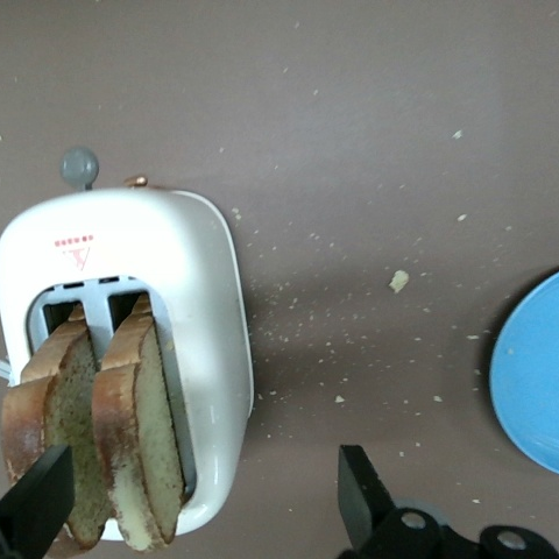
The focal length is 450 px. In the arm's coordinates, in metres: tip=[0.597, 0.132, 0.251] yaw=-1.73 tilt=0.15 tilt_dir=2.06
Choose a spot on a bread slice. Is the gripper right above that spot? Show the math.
Bread slice: pixel (132, 419)
Going straight down, the gripper lands at: (257, 303)
Offset right in the image ≈ -0.038 m
Offset up in the image ≈ -0.002 m
Image right, in the arm's axes = (cos(yaw), sin(yaw)) = (cos(-1.73), sin(-1.73)) = (-0.159, -0.987)
Image up, in the arm's axes = (-sin(yaw), cos(yaw)) = (0.987, -0.159)
Move = offset right · image right + offset up · image up = -0.038 · (-0.159, -0.987) + (-0.002) · (0.987, -0.159) = (0.004, 0.038) m
Target = tip + move = (0.597, 0.132) + (0.004, 0.038) = (0.601, 0.170) m
Length of the move = √(0.004² + 0.038²) = 0.038 m
Lined up (within 0.02 m)? 0.038 ≥ 0.02, so no
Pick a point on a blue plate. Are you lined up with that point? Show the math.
Blue plate: pixel (549, 352)
Going straight down, the gripper lands at: (257, 303)
Offset right in the image ≈ 0.256 m
Offset up in the image ≈ -0.041 m
Image right, in the arm's axes = (cos(yaw), sin(yaw)) = (cos(-1.73), sin(-1.73)) = (-0.159, -0.987)
Image up, in the arm's axes = (-sin(yaw), cos(yaw)) = (0.987, -0.159)
Move = offset right · image right + offset up · image up = 0.256 · (-0.159, -0.987) + (-0.041) · (0.987, -0.159) = (-0.081, -0.246) m
Target = tip + move = (0.597, 0.132) + (-0.081, -0.246) = (0.516, -0.114) m
Length of the move = √((-0.081)² + (-0.246)²) = 0.259 m
Lined up (within 0.02 m)? 0.259 ≥ 0.02, so no
